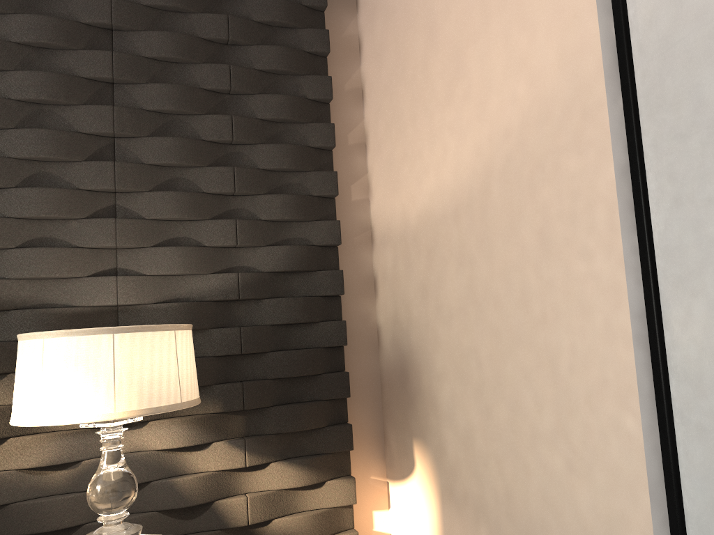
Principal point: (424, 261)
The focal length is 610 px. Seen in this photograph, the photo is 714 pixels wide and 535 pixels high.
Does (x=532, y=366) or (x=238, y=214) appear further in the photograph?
(x=238, y=214)

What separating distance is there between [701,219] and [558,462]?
25.9 inches

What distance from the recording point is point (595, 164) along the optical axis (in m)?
1.29

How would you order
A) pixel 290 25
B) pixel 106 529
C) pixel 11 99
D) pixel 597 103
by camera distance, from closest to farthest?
pixel 597 103 < pixel 106 529 < pixel 11 99 < pixel 290 25

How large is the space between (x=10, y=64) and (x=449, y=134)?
1483 mm

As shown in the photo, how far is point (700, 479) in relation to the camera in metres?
1.13

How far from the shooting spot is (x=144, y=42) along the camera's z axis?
7.31 feet

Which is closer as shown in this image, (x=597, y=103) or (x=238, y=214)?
(x=597, y=103)

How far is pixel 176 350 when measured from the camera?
1649 millimetres

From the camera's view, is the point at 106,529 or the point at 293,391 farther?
the point at 293,391

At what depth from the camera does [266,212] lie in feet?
7.66

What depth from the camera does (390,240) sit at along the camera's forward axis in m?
2.38

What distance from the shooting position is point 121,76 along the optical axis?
7.11 feet

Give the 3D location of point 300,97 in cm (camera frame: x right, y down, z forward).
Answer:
(-49, -65, 244)

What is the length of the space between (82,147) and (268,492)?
1.37 metres

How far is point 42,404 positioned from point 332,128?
4.73 ft

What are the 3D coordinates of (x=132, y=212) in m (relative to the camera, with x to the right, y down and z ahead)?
(-1.02, -0.17, 2.16)

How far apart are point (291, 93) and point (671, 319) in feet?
5.93

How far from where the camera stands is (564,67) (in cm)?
138

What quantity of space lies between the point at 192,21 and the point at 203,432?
1.52 meters

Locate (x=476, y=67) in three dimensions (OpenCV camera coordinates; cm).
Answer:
(15, -55, 174)

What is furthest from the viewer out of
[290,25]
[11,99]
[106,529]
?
[290,25]

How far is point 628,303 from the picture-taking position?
1.21 meters
